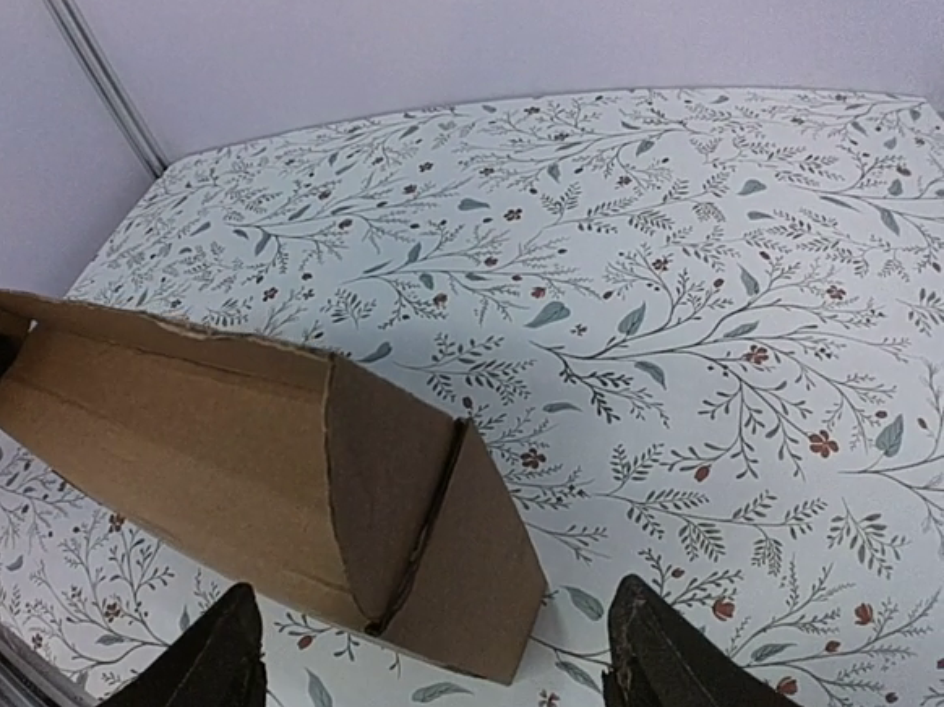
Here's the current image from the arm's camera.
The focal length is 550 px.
Q: Which is nearer the gripper: the box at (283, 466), or the flower-patterned table cover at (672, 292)?
A: The box.
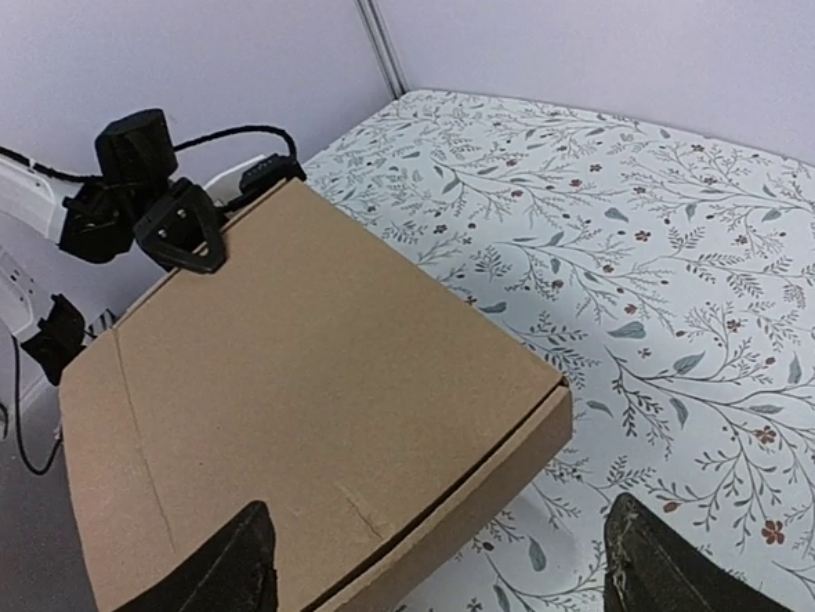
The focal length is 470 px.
Q: Which is nearer the gripper: the floral cloth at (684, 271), or the box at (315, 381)?
A: The box.
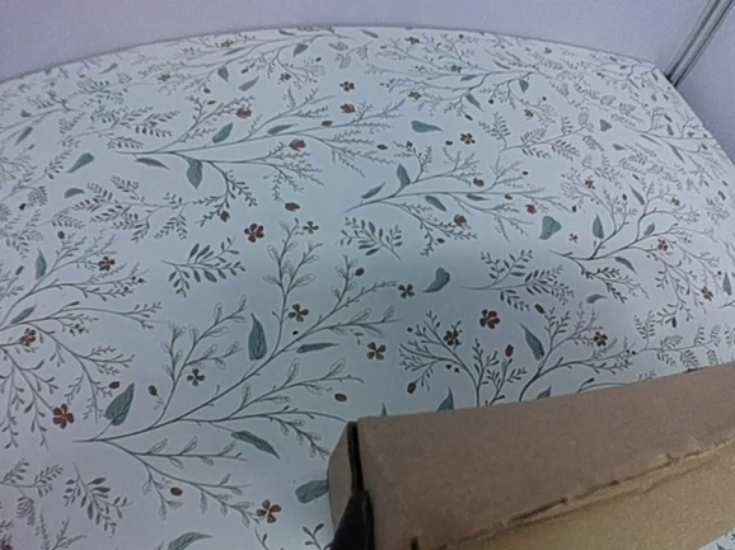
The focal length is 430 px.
Q: Which is nearer the gripper: the flower-patterned table cover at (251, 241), or the box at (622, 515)?
A: The box.
